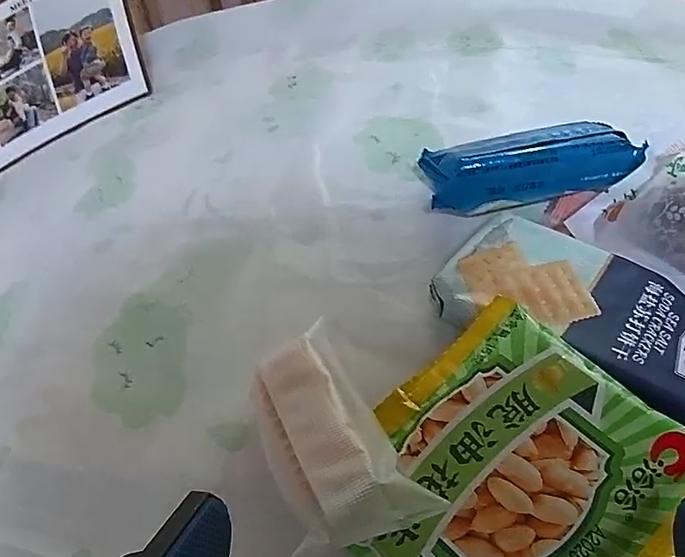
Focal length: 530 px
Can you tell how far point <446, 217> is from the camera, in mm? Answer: Point <446, 217> sits about 223 millimetres away.
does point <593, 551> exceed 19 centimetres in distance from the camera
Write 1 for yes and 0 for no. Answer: 0
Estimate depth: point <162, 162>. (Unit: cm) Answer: It's roughly 31.5 centimetres from the lens.
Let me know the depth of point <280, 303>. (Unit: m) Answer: Close to 0.205 metres.
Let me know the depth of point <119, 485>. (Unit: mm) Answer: Around 160 millimetres.
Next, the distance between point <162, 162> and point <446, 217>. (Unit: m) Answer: That's roughly 0.189 metres.
